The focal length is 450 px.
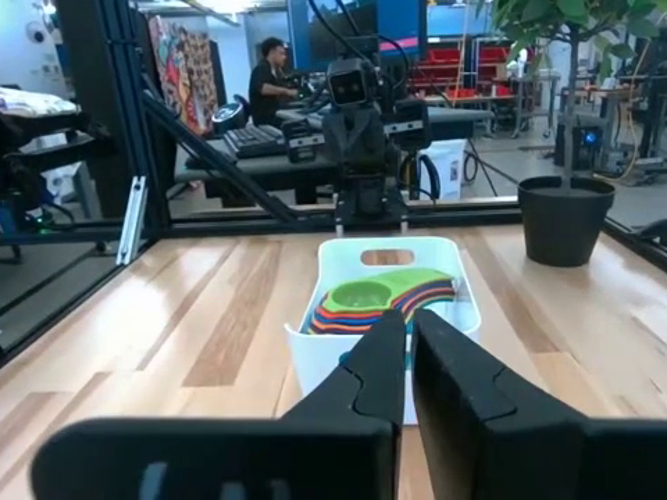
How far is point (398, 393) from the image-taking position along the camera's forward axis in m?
0.065

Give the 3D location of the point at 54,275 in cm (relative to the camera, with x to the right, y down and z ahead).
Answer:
(-163.2, 15.2, 274.8)

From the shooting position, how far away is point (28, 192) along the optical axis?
0.780 metres

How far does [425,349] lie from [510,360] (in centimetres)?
34.2

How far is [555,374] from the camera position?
36.2cm

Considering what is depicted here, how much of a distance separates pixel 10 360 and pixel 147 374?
15.0 cm

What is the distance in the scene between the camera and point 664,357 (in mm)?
370

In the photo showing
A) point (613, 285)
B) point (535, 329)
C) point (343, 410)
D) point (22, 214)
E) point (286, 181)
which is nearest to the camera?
point (343, 410)

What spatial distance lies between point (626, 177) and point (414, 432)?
4.457m

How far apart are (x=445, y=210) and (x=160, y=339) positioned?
53.2cm

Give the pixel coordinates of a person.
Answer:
[268,68]

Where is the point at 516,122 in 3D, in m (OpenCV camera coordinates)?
(1.843, -1.280, 4.396)

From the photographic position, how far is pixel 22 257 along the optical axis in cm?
306.0

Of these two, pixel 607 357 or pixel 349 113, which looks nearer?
pixel 607 357

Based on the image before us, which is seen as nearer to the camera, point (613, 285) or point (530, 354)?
point (530, 354)

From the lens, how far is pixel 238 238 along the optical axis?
76.5 cm

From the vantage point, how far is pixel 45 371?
1.406ft

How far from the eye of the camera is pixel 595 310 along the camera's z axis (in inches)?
17.97
